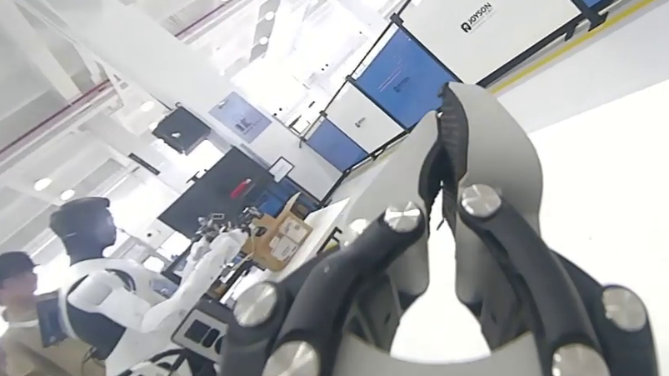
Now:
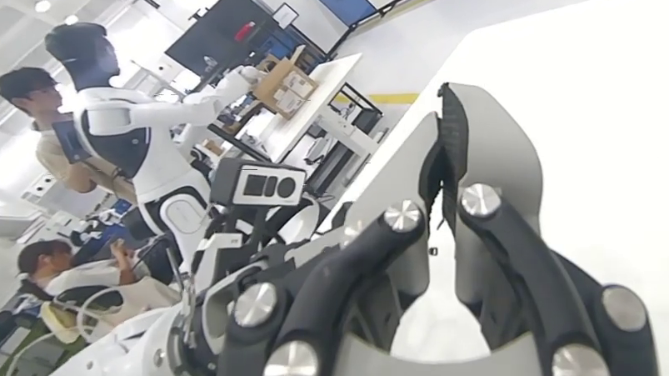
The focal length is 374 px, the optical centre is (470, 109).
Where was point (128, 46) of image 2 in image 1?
[122, 214]
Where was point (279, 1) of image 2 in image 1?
[276, 155]
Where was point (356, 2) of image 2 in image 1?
[350, 149]
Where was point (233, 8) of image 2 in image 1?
[232, 167]
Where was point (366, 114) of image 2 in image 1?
hidden
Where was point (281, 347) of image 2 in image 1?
on the gripper
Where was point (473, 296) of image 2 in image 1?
on the gripper
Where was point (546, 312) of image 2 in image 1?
on the gripper
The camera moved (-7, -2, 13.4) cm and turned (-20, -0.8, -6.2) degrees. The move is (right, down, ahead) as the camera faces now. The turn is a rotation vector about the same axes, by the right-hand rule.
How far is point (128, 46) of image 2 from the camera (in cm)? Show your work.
Match in image 1: (122, 214)
Lens distortion: small
Corrected for the turn = (122, 214) rotated by (20, 0.8, 6.2) degrees = (136, 44)
Shift in x = 136 - 128 = 8 px, too small to triangulate
Estimated depth ~ 422.1 cm
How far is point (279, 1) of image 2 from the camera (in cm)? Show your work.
Match in image 1: (276, 155)
Lens distortion: small
Corrected for the turn = (276, 155) rotated by (20, 0.8, 6.2) degrees = (281, 1)
Shift in x = 281 - 279 = 2 px, too small to triangulate
Estimated depth ~ 410.3 cm
